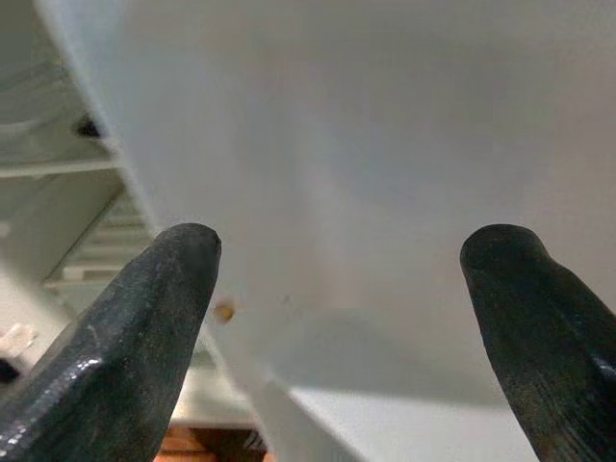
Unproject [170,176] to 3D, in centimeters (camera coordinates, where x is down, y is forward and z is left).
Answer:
(-1.8, 14.5, 5.0)

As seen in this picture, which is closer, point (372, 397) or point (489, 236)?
point (489, 236)

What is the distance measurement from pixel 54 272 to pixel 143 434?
60.7 centimetres

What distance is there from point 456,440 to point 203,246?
0.544 ft

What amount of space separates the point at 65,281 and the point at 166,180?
50.3 cm

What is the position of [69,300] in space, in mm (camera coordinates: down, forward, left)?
(112, 572, 348)

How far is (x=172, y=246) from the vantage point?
8.0 centimetres

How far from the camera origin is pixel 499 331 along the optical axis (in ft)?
0.265

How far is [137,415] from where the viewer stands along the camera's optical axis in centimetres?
6.2

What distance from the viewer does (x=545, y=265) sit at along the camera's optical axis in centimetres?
7.6

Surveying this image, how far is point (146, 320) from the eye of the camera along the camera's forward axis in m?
0.063

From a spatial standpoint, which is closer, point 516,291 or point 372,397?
point 516,291

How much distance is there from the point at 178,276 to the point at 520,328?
0.066 m

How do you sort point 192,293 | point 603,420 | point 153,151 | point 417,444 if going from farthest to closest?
point 417,444 → point 153,151 → point 192,293 → point 603,420

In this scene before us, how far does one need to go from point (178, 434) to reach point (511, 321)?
786 mm

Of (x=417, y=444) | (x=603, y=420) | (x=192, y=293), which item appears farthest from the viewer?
(x=417, y=444)

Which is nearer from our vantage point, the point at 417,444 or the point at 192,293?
the point at 192,293

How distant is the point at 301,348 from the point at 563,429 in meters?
0.181

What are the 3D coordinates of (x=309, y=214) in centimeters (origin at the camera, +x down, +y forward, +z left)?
(-0.6, 19.8, -0.2)

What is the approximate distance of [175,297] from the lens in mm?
72

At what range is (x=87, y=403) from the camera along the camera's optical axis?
5.2 cm

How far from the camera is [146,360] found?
63mm

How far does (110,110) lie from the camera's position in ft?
0.405
